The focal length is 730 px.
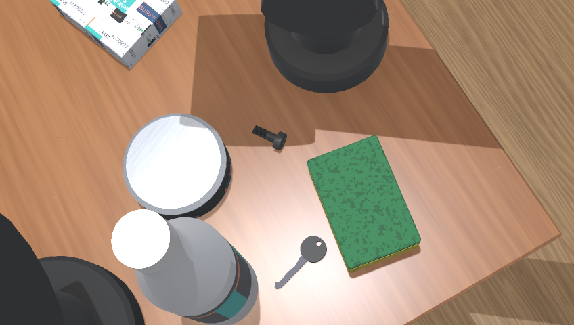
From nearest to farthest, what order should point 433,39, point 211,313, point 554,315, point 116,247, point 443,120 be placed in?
point 116,247
point 211,313
point 443,120
point 554,315
point 433,39

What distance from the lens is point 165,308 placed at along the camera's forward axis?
443mm

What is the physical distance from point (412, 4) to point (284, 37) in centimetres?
95.7

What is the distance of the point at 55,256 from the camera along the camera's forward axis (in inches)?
22.55

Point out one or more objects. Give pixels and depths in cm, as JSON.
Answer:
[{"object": "key", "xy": [307, 254], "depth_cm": 58.5}, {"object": "bottle", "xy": [186, 267], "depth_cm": 40.6}, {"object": "can", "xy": [177, 166], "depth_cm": 58.1}, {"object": "bolt", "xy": [271, 137], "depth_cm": 60.6}]

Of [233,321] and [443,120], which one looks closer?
[233,321]

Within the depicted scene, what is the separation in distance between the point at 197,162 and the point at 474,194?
0.735 feet

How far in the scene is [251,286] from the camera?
0.545 meters

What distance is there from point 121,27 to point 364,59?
0.211 meters

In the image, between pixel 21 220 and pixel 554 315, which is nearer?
pixel 21 220

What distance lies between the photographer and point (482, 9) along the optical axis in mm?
1480

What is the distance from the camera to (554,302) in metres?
1.312

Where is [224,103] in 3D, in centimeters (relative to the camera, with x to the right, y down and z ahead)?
(-5.4, -5.1, 63.0)

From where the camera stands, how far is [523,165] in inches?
54.53

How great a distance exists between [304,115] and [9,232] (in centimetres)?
27.7

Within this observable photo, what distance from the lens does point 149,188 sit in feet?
1.896

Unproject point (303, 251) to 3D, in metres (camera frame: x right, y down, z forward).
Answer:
(0.013, 0.072, 0.586)

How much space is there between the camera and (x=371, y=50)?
1.947 feet
